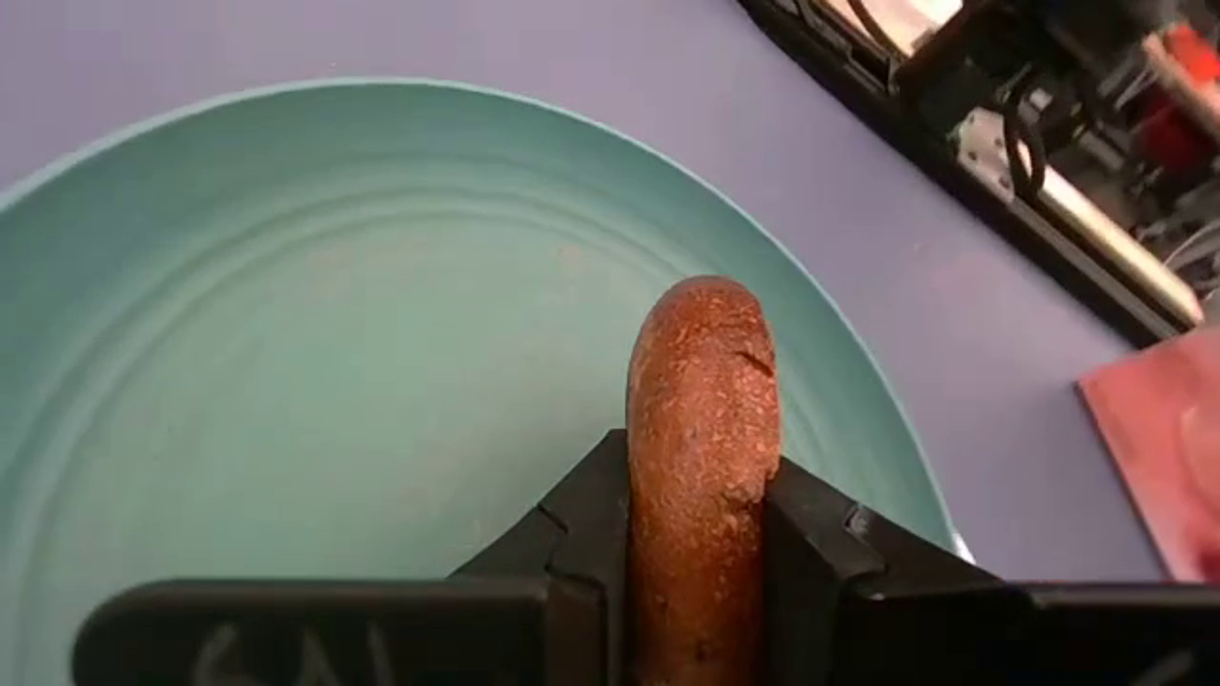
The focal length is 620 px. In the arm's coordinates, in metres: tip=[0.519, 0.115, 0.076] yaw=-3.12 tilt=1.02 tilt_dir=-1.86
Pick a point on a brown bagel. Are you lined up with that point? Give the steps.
Brown bagel: pixel (700, 448)
Where the gripper would land if it went straight down: (673, 448)
Gap right in the picture: about -0.009 m (as if seen from straight overhead; perspective puts the point's pixel right of the landing spot)
Gap up in the picture: about -0.011 m
Picture right, in the arm's axes = (cos(yaw), sin(yaw)) = (cos(-3.12), sin(-3.12)) = (-1.000, -0.022)
Picture up, in the arm's axes = (-sin(yaw), cos(yaw)) = (0.022, -1.000)
Move = gap right * picture right + gap up * picture up = -0.009 * (-1.000, -0.022) + (-0.011) * (0.022, -1.000) = (0.009, 0.011) m
New position = tip + move = (0.519, 0.115) + (0.009, 0.011) = (0.528, 0.126) m
Length of the move = sqrt(0.009^2 + 0.011^2) = 0.014 m
Lined up (within 0.02 m)? 0.014 < 0.02, so yes
